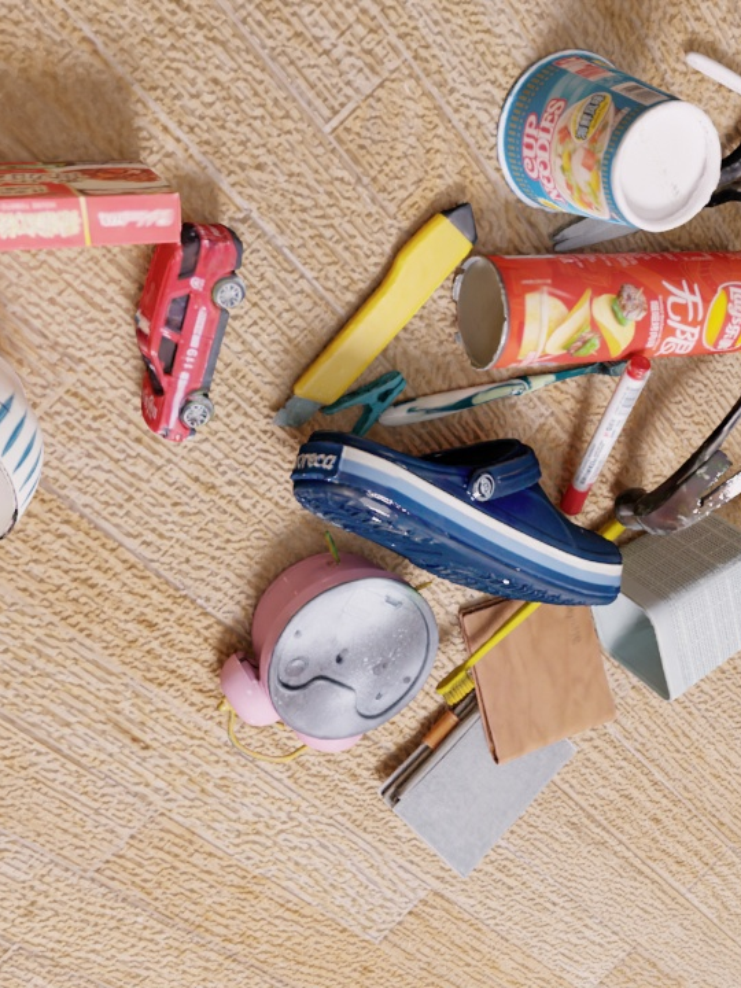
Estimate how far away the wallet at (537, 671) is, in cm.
90.5
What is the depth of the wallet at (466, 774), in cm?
92.9
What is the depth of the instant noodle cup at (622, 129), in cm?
72.3
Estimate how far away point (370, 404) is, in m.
0.768
